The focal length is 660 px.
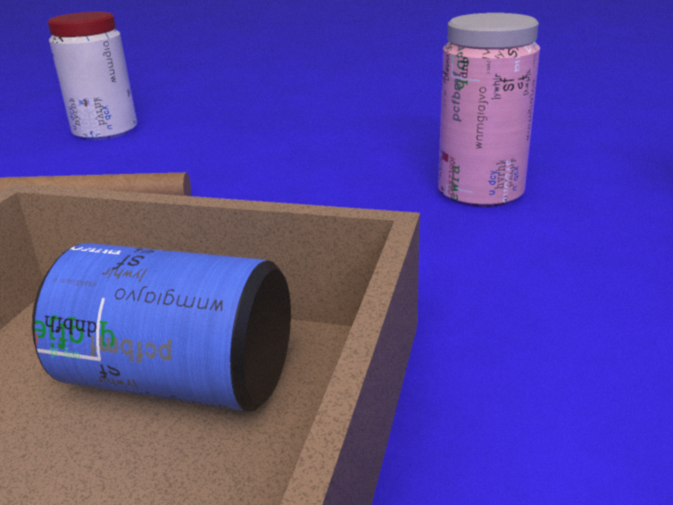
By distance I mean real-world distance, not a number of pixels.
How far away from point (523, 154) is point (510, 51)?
0.276 ft

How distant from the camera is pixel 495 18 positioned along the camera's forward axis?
49.7 centimetres

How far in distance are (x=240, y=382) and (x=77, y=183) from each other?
33.5cm

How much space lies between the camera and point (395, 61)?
3.253ft

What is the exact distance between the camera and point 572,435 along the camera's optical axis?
1.022 ft

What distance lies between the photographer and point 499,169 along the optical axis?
0.511 metres

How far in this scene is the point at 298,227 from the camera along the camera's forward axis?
368mm

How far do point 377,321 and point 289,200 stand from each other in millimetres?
306

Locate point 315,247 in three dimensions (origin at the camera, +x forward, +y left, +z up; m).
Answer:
(0.371, 0.012, 0.003)

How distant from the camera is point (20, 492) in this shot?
0.290 metres

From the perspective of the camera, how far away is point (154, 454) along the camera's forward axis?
0.307 meters

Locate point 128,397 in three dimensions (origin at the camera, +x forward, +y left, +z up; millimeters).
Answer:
(343, 108, -76)

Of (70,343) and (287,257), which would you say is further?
(287,257)

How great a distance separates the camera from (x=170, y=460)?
303 mm

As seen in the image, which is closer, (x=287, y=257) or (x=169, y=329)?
(x=169, y=329)

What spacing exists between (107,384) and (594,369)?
0.251 metres

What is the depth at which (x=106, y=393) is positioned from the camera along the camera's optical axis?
1.137 ft

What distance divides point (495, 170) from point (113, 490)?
1.168 ft

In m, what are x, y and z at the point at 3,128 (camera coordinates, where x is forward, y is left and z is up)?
(0.774, 0.393, 0.146)

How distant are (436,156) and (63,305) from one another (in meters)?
0.415
